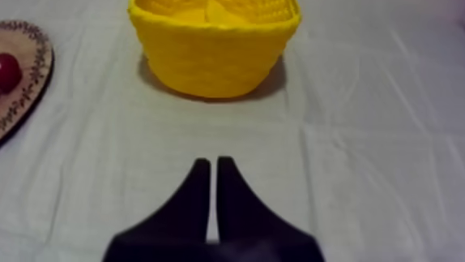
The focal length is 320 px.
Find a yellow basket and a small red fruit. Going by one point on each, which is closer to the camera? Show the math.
Yellow basket: pixel (214, 10), depth: about 47.9 cm
Small red fruit: pixel (4, 72), depth: about 31.3 cm
Comparison: 31.3 < 47.9
Answer: small red fruit
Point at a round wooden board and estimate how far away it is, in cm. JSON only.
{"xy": [15, 37], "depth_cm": 39.8}
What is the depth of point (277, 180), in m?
0.302
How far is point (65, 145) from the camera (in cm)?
29.7
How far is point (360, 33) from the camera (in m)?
0.510
